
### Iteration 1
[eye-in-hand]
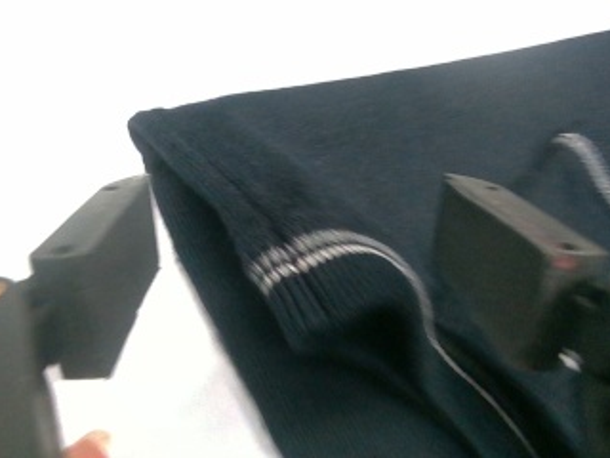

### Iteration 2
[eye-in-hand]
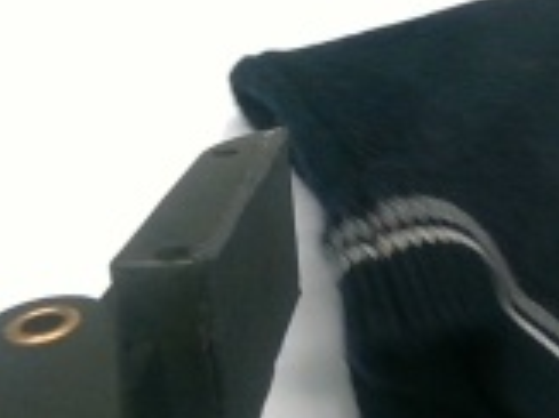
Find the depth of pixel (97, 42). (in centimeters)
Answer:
21.4 cm
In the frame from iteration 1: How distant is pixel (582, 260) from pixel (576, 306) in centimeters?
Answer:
0.8 cm
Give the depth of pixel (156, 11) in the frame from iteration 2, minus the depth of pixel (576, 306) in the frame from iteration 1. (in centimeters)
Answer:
14.5 cm
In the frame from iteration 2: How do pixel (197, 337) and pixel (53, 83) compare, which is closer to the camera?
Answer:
pixel (197, 337)
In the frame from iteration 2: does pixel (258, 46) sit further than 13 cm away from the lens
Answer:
yes
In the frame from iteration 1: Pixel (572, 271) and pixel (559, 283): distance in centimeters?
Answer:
0.3 cm
